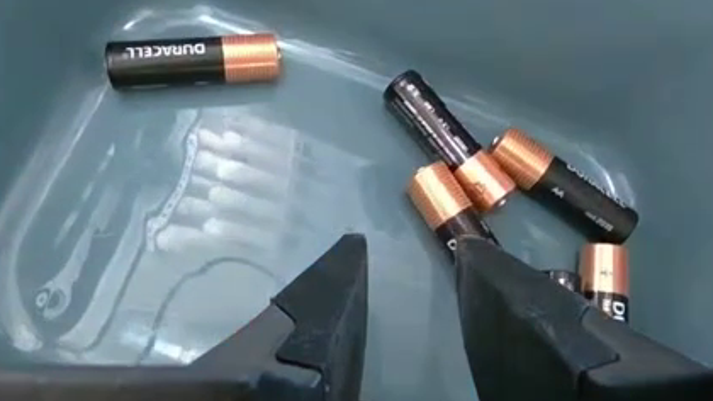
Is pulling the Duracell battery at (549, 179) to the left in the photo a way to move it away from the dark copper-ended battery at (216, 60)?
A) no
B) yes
A
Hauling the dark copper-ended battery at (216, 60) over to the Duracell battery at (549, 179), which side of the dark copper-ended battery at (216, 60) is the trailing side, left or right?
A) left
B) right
A
